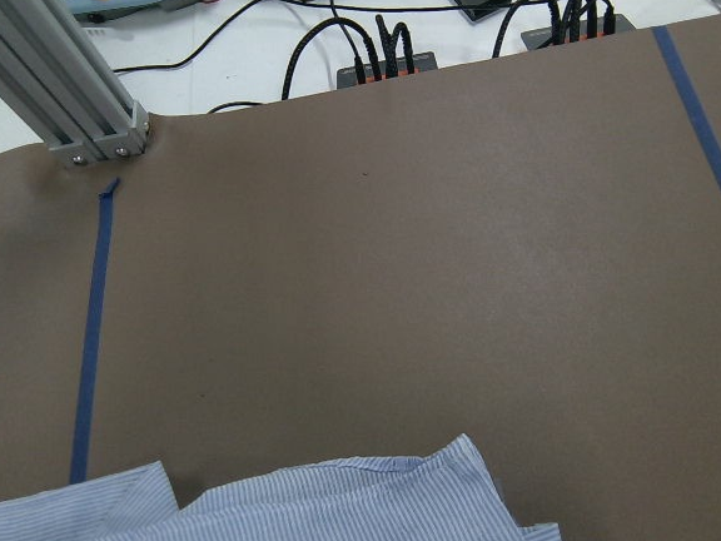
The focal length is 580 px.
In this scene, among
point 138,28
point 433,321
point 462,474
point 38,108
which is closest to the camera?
point 462,474

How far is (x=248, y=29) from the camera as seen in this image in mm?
631

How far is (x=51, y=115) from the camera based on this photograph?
0.39m

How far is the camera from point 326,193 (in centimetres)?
38.9

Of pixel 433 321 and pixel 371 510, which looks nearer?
pixel 371 510

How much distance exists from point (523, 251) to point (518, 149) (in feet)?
0.25

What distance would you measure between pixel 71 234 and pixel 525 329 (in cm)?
31.2

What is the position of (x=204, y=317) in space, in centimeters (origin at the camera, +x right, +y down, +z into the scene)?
(-9.7, 2.9, 36.2)

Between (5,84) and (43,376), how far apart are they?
0.18 metres

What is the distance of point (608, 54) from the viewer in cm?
40.3

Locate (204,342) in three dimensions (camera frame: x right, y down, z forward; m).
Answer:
(-0.095, 0.044, 0.354)

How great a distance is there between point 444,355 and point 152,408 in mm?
174

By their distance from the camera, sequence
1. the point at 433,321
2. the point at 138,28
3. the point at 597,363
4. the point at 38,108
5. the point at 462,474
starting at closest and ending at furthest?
the point at 462,474 < the point at 597,363 < the point at 433,321 < the point at 38,108 < the point at 138,28

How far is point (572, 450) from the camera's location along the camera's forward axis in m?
0.29

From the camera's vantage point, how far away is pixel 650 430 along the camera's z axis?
290 millimetres

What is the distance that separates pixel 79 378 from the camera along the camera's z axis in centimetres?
35.7

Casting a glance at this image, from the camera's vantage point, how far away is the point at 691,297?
0.32 meters

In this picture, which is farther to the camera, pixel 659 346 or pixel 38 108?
pixel 38 108

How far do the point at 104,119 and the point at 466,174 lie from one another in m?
0.25

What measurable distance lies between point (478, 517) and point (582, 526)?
0.05 meters

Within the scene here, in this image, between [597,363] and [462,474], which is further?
[597,363]

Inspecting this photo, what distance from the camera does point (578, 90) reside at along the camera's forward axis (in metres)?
0.39

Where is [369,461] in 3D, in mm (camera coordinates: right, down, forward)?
(5, 101, 304)
